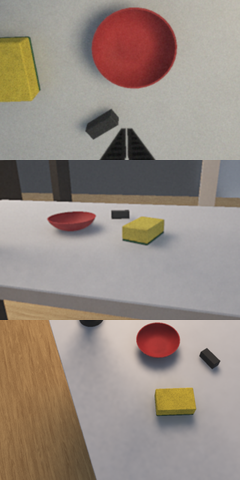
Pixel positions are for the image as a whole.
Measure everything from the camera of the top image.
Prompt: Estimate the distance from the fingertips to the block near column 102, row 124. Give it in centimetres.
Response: 24.6 centimetres

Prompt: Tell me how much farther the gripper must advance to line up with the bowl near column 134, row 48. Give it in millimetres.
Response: 217 millimetres

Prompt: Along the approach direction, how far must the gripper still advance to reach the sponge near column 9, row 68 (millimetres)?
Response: 185 millimetres

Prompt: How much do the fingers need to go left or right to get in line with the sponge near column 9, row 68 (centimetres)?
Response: 18.7 centimetres to the left

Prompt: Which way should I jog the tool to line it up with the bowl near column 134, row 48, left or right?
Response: right

